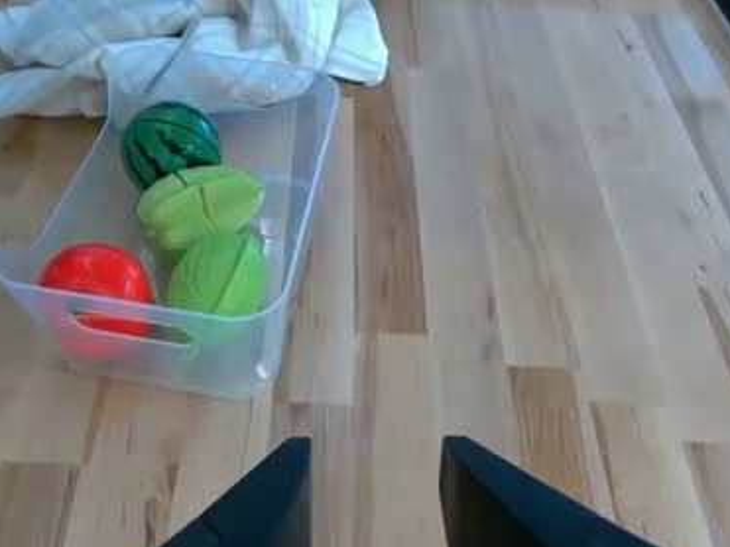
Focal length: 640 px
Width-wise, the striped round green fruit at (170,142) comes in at 6 centimetres.
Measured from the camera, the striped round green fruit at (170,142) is 38 centimetres away.
